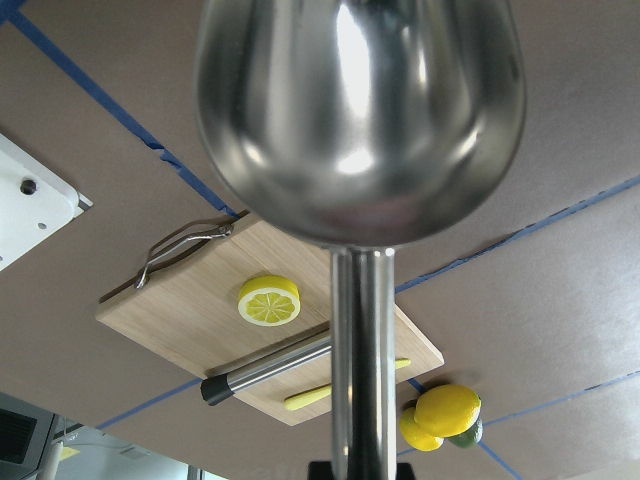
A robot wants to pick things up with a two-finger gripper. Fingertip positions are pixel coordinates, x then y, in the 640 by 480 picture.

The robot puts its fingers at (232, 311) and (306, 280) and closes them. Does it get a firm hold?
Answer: Yes

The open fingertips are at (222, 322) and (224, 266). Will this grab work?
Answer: No

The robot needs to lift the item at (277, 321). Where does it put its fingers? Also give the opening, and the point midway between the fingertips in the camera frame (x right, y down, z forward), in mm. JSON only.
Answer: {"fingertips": [[227, 298], [310, 296]], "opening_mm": 80, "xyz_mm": [-50, 57, 450]}

